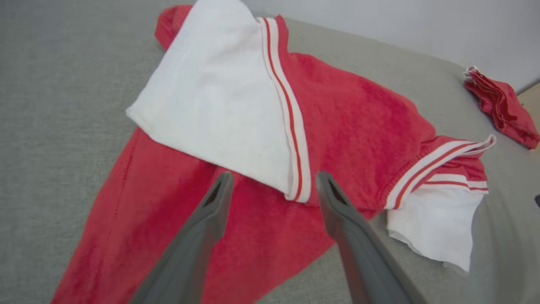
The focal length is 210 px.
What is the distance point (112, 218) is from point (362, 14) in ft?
2.179

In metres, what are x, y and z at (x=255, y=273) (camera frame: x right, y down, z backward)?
(-0.010, 0.077, -0.142)

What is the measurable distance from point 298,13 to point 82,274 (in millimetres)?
594

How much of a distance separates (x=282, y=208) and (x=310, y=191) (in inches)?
1.02

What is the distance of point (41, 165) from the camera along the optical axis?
13.0 cm

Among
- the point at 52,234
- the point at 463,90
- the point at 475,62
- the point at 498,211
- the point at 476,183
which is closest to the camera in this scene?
the point at 52,234

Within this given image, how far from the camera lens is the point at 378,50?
374 millimetres

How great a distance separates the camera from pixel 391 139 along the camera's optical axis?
19.2 centimetres

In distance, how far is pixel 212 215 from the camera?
0.079 meters

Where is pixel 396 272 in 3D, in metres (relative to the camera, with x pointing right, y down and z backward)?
(0.036, 0.031, -0.057)

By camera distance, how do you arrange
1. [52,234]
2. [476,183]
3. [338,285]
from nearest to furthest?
[52,234] → [338,285] → [476,183]

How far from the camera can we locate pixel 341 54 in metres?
0.311

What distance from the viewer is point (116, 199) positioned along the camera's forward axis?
0.128 meters

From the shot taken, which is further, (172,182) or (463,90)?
(463,90)

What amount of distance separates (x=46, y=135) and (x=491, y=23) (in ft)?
3.480

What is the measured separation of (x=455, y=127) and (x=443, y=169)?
0.141 meters

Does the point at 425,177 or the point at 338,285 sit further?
the point at 425,177

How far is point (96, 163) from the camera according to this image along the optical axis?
0.141 metres

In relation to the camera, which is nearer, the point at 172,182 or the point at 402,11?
the point at 172,182

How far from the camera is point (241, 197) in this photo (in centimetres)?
15.8

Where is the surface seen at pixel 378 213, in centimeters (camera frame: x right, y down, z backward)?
(9.6, 4.6, -18.2)

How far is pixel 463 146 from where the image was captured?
193mm

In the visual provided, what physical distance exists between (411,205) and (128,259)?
0.240 metres
